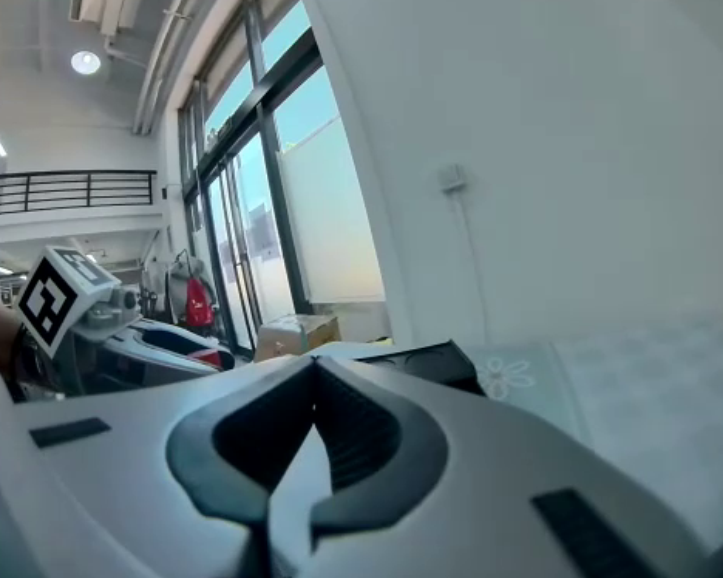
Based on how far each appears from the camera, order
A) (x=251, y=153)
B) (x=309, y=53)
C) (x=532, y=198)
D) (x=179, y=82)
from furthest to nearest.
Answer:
(x=179, y=82)
(x=251, y=153)
(x=309, y=53)
(x=532, y=198)

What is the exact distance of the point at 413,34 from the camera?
60.4 centimetres

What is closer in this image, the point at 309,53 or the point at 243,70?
the point at 309,53

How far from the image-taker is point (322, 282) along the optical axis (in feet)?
5.489

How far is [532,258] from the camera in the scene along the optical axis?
680 mm

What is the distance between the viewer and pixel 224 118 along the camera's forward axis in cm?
197.2

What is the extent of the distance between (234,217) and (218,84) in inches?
79.23

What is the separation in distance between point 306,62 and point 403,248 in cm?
153.9

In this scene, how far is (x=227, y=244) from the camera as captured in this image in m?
2.273

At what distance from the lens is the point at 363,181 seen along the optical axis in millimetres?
908

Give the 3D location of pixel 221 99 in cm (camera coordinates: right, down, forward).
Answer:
(-169.1, -232.0, 196.3)

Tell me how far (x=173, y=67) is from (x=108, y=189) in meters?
2.446

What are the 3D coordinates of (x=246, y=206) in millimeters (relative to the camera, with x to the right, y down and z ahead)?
(-1102, -777, 1966)

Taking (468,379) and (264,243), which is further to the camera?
(264,243)

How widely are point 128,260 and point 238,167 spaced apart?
4.462 meters

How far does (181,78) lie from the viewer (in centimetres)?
196.9

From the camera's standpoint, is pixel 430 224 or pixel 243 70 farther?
pixel 243 70

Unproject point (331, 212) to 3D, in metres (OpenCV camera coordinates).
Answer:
(-0.191, -0.499, 1.462)

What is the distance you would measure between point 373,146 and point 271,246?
1329 mm

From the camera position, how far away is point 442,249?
835 mm

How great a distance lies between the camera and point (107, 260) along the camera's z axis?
3312mm

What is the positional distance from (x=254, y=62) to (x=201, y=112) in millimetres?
1591

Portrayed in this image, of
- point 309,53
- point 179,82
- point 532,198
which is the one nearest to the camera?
point 532,198
